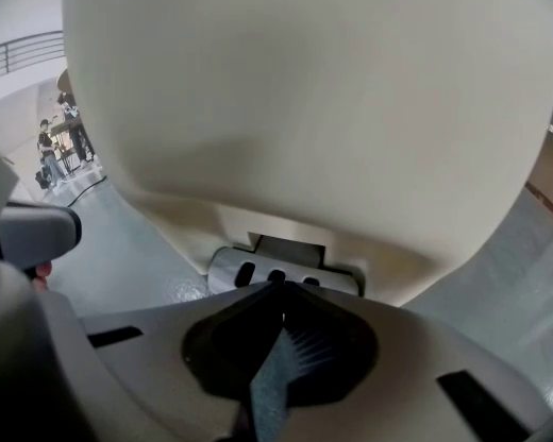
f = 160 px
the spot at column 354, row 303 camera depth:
2.7 in
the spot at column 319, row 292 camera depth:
3.6 in
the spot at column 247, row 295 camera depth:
3.5 in
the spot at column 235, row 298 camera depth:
3.3 in
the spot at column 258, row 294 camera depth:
3.6 in
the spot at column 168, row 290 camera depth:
7.8 in
